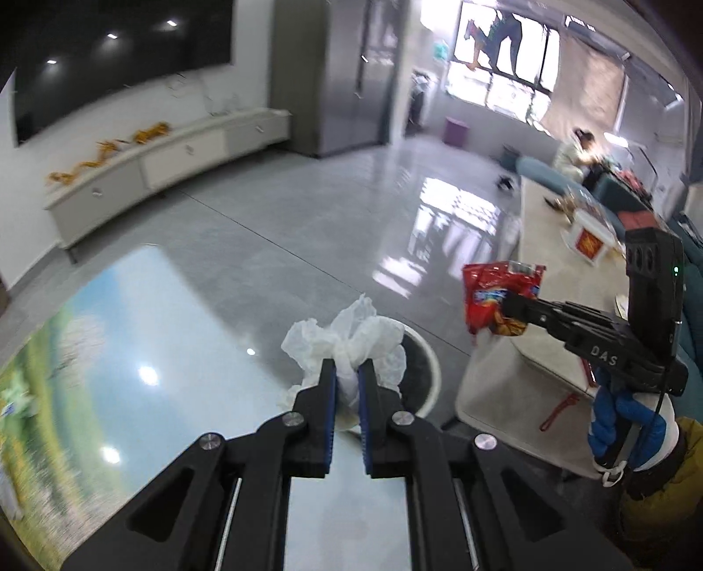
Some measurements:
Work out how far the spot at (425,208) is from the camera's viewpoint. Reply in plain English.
Somewhere near 1.499 m.
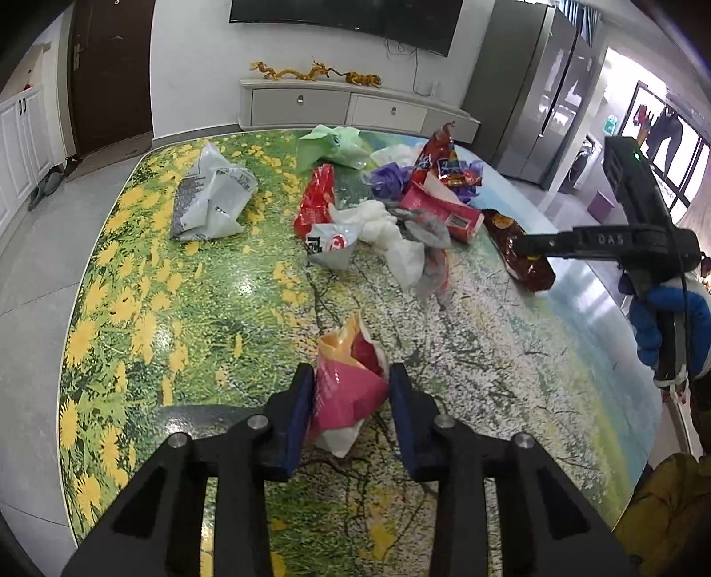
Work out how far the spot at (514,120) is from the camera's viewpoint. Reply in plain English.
Somewhere near 1.482 m.
